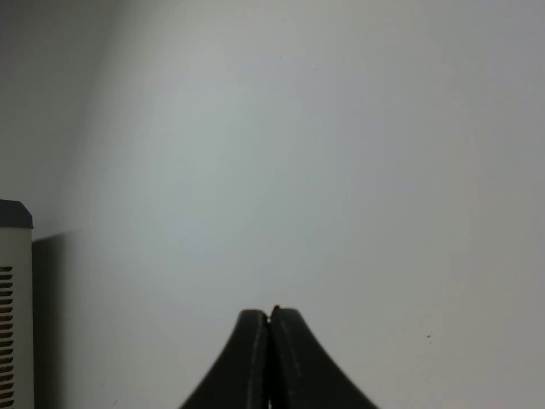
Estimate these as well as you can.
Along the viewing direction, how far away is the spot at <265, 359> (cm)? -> The spot at <265, 359> is at a depth of 9.3 centimetres.
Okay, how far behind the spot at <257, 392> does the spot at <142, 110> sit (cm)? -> The distance from the camera to the spot at <142, 110> minus the distance to the spot at <257, 392> comes out to 33.3 centimetres.
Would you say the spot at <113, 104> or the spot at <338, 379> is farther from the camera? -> Between the spot at <338, 379> and the spot at <113, 104>, the one that lies farther from the camera is the spot at <113, 104>.
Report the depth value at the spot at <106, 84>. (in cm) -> Along the camera's viewing axis, the spot at <106, 84> is 45.9 centimetres out.
